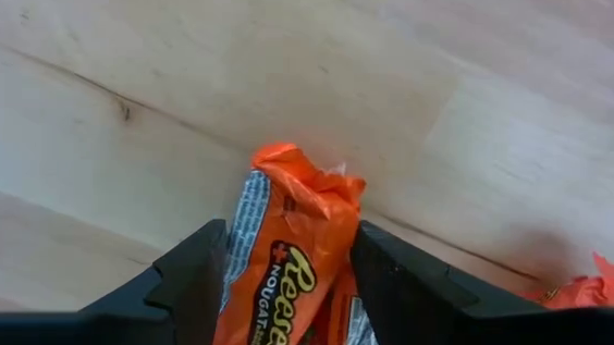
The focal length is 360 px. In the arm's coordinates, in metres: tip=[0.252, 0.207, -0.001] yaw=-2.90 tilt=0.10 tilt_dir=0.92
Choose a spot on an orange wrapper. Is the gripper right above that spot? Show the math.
Orange wrapper: pixel (298, 210)
Where the gripper would land: (297, 239)
Offset right in the picture ≈ 0.000 m
Offset up in the picture ≈ 0.016 m
Picture right, in the arm's axes = (cos(yaw), sin(yaw)) = (cos(-2.90), sin(-2.90)) = (-0.971, -0.239)
Picture up, in the arm's axes = (-sin(yaw), cos(yaw)) = (0.239, -0.971)
Move = offset right × picture right + offset up × picture up = 0.000 × (-0.971, -0.239) + 0.016 × (0.239, -0.971) = (0.004, -0.016) m
New position = tip + move = (0.252, 0.207) + (0.004, -0.016) = (0.256, 0.191) m
Length of the move = √(0.004² + (-0.016)²) = 0.016 m
Lined up (within 0.02 m)? 0.016 < 0.02, so yes
